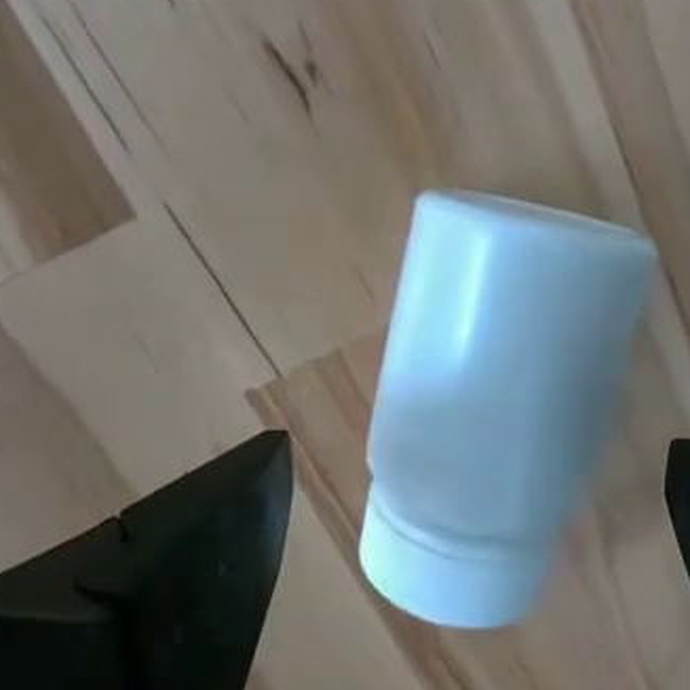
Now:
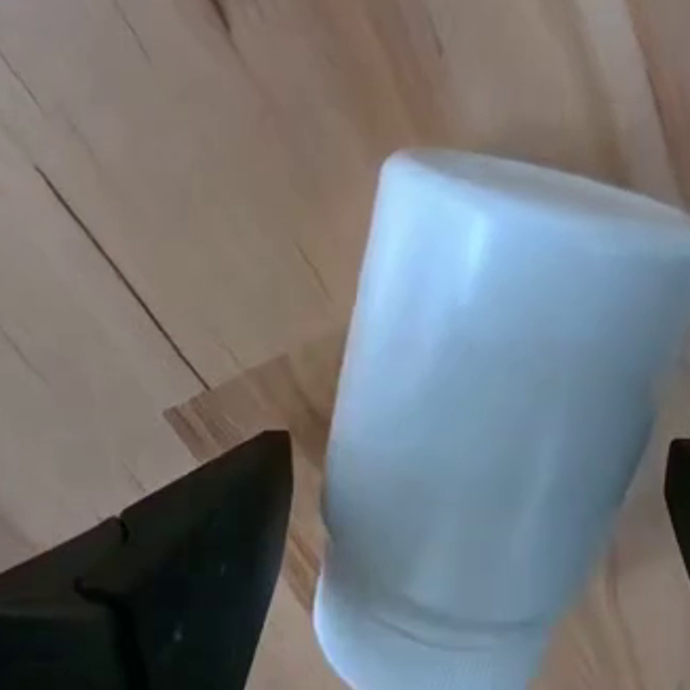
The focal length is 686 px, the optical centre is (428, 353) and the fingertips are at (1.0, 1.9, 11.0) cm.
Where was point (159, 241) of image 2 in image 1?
[249, 260]
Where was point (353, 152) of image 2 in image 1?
[393, 192]
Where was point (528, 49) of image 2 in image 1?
[524, 114]
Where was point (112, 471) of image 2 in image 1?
[200, 438]
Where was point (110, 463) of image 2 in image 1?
[199, 432]
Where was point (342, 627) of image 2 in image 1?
[379, 543]
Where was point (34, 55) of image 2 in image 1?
[170, 125]
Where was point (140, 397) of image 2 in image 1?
[227, 382]
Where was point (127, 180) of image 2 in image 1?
[229, 214]
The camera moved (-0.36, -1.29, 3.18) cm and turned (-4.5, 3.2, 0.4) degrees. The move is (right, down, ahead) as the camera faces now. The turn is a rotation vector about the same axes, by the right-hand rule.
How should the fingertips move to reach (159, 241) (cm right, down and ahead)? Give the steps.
In image 1: (249, 260)
Lens distortion: small
Corrected for the turn = (249, 260) rotated by (4.5, -3.2, -0.4) degrees = (204, 204)
Parallax in x = 204 - 159 = 45 px
Pixels from centre = 204 - 428 = -224 px
Depth = (focal length * move right - pixels from centre * move ahead) / parallax = (686 * (-0.36) - (-224) * 3.18) / 45 = (-246.96 - (-712.32)) / 45 = 465.36 / 45 = 10.3 cm
Right of the camera = (x - centre x) * depth / focal length = (159 - 428) * 10.3 / 686 = -4.0 cm
Down from the camera = (y - centre y) * depth / focal length = (241 - 353) * 10.3 / 686 = -1.7 cm
Offset = (right, down, depth) - fingertips = (-4.0, -1.7, 10.3) - (1.0, 1.9, 11.0) = (-5.0, -3.6, -0.7) cm
Between the fingers? no
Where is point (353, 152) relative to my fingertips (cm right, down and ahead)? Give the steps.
In image 1: (393, 192)
Lens distortion: small, but the parallax is too slight for a reliable depth
Estimated depth ≈ 10.4 cm
Right of the camera = (x - centre x) * depth / focal length = (353 - 428) * 10.4 / 686 = -1.1 cm
Down from the camera = (y - centre y) * depth / focal length = (152 - 353) * 10.4 / 686 = -3.0 cm
Offset = (right, down, depth) - fingertips = (-1.1, -3.0, 10.4) - (1.0, 1.9, 11.0) = (-2.1, -4.9, -0.6) cm
Between the fingers? no
